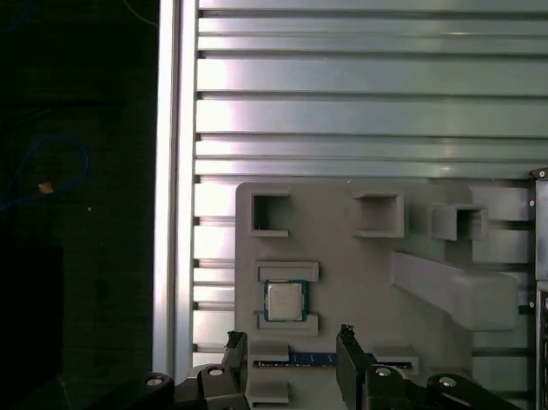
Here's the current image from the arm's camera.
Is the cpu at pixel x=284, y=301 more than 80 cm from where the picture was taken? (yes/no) No.
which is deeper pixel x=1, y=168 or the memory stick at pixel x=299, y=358 Looks like pixel x=1, y=168.
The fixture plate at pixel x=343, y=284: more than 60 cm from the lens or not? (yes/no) No.
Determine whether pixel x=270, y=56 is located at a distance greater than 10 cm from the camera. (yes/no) Yes.
